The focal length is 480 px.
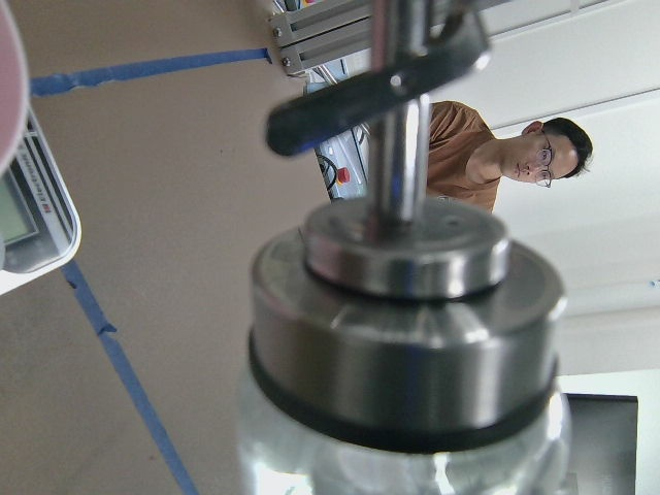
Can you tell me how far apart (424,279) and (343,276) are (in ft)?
0.10

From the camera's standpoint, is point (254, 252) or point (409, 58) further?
point (254, 252)

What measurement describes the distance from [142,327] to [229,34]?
301mm

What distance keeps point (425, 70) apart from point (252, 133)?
0.34m

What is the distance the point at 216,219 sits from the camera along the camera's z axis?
0.38m

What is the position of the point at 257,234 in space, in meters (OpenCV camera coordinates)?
(-0.068, -0.010, 0.437)

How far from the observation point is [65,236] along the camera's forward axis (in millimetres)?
224

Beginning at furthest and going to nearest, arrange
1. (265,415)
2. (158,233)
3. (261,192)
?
(261,192) → (158,233) → (265,415)

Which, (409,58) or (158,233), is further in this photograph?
(158,233)

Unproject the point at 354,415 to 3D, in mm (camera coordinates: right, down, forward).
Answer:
(8, 61, 171)

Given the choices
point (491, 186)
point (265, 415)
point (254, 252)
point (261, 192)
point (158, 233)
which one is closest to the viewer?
point (265, 415)

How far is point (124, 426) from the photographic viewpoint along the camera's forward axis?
0.26 metres

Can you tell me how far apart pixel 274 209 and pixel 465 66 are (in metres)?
0.35

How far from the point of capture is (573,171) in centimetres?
142.2

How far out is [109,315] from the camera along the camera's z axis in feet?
0.88

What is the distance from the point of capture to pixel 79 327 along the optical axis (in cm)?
24.7

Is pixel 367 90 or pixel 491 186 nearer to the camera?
pixel 367 90

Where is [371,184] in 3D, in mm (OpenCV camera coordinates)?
(16, -24, 186)

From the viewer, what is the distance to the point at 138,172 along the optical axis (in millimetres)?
307

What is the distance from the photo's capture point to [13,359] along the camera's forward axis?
0.21 metres

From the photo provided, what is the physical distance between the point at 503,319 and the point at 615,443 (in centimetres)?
79.1

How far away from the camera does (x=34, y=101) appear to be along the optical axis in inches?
9.65
